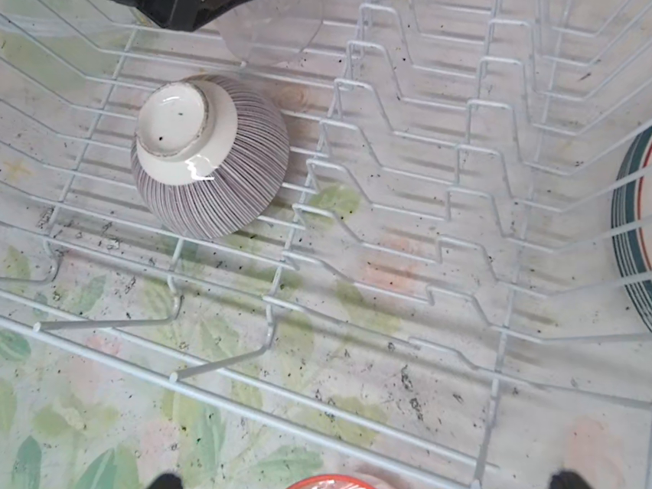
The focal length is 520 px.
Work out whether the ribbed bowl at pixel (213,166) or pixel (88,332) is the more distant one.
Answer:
pixel (88,332)
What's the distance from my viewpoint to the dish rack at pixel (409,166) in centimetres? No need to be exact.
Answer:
about 36 centimetres
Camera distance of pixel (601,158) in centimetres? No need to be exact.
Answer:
about 33 centimetres
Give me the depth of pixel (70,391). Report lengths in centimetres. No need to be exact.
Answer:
about 39 centimetres
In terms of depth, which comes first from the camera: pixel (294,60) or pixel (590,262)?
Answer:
pixel (590,262)
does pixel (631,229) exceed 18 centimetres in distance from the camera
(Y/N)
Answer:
Y
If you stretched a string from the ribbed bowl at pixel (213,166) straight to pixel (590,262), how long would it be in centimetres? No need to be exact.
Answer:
about 24 centimetres
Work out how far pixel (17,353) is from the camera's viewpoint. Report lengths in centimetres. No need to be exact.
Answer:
about 41 centimetres
